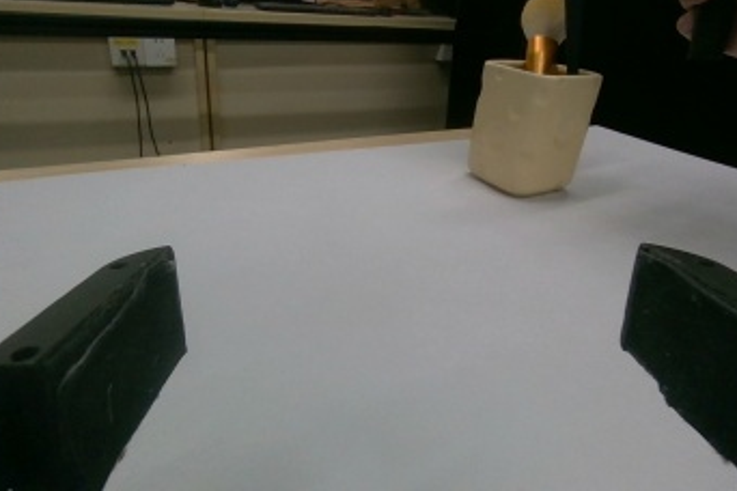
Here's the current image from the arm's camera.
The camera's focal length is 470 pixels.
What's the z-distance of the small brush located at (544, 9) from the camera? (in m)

0.405m.

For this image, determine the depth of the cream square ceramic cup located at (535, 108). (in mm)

385mm.

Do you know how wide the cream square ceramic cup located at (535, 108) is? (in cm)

9.7cm.

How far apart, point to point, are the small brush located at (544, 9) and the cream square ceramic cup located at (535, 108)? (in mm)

96mm.

